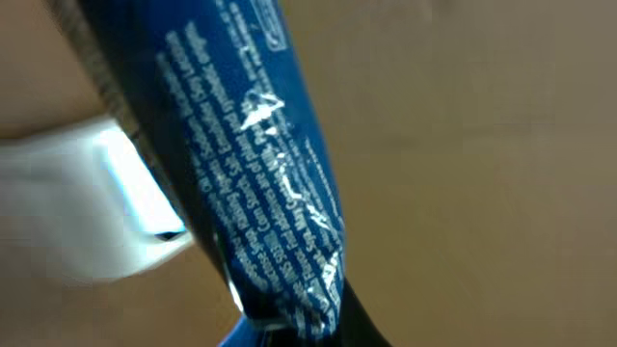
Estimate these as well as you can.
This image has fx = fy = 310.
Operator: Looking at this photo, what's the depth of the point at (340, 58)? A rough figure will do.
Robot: 10 inches
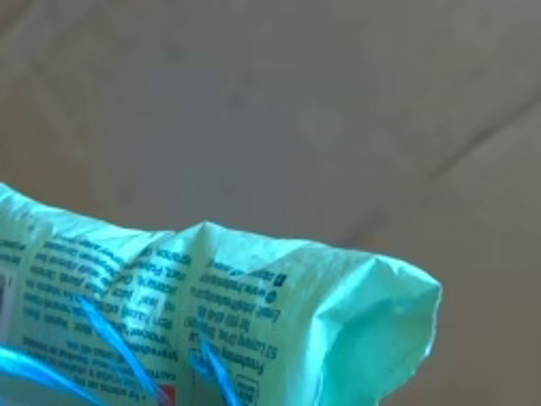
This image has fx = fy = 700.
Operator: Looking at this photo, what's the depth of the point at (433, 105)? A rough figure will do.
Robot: 10 inches
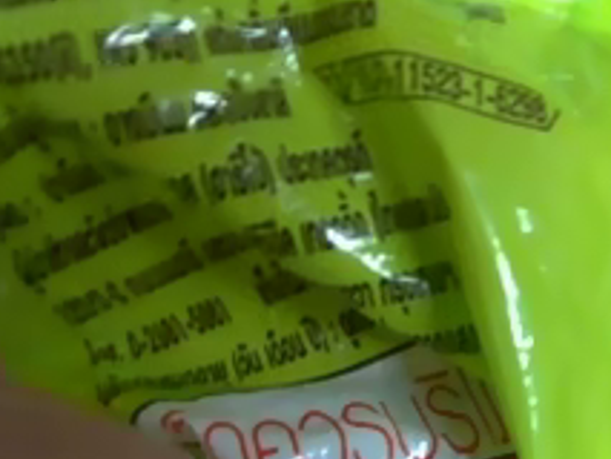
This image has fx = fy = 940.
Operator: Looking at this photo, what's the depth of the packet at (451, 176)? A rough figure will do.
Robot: 3 inches
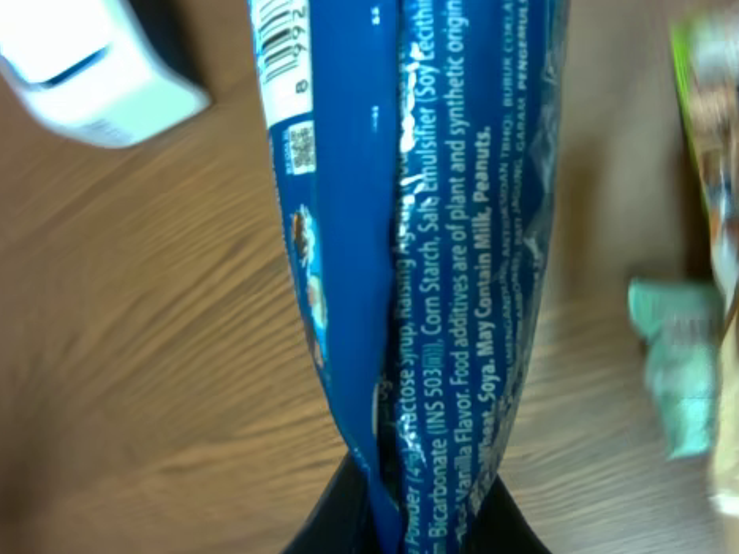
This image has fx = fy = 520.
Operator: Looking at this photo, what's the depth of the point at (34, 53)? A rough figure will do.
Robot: 13 inches
